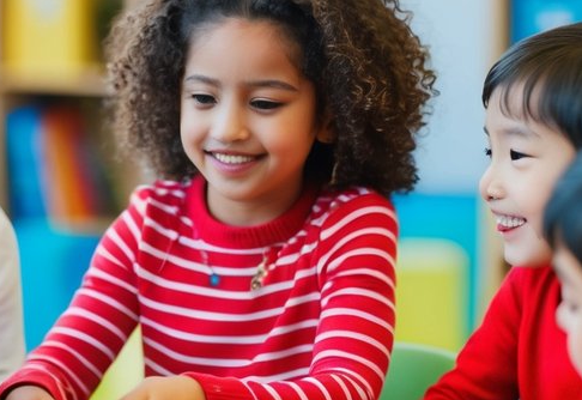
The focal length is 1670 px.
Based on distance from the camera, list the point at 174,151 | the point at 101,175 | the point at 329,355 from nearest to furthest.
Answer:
the point at 329,355 < the point at 174,151 < the point at 101,175

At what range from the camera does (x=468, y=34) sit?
453 cm

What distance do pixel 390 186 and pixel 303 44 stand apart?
216 millimetres

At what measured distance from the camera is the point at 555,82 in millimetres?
1844

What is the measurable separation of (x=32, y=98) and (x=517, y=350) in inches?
122

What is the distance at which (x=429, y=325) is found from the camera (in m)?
2.75

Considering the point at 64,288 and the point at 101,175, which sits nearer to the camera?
the point at 64,288

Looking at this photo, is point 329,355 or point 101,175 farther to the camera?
point 101,175

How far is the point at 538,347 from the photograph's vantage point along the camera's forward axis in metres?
1.91

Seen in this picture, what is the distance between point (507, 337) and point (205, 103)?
0.47m

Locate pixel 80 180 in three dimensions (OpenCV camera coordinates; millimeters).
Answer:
(-600, -57, 4740)

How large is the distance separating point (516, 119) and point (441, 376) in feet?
1.22

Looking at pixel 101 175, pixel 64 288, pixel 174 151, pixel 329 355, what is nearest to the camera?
pixel 329 355

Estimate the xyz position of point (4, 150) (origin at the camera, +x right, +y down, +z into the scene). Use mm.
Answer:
(-819, -142, 4729)

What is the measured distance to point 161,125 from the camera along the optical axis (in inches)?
88.2

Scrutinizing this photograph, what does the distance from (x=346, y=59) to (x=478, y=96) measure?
8.36 feet

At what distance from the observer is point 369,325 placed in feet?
6.30

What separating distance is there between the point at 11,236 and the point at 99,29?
8.13 feet

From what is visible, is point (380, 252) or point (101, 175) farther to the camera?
point (101, 175)

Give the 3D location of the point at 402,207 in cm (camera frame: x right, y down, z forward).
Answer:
(29, 2, 437)

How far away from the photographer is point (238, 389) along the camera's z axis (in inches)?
67.3

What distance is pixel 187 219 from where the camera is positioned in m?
2.12

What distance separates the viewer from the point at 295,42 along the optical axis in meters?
2.06
